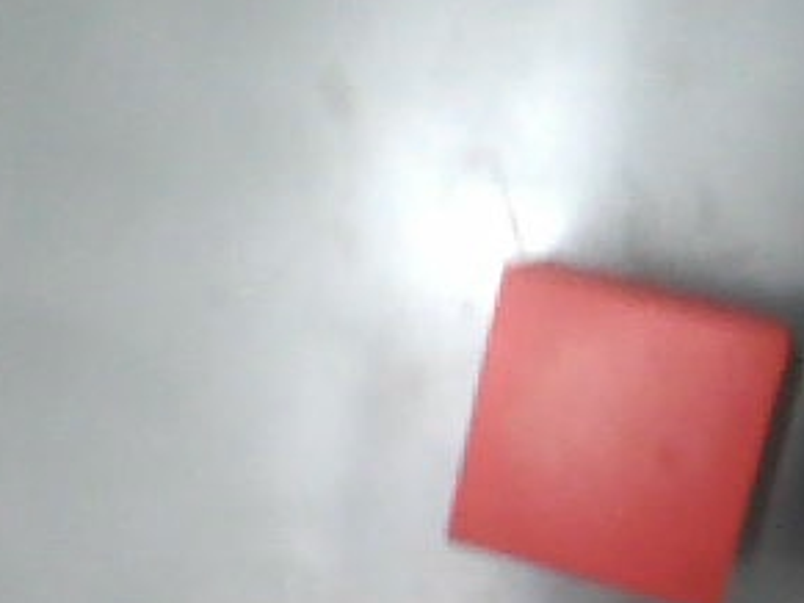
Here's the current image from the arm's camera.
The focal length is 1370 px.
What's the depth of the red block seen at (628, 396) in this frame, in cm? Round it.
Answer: 16 cm.
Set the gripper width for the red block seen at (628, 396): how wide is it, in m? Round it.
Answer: 0.03 m.
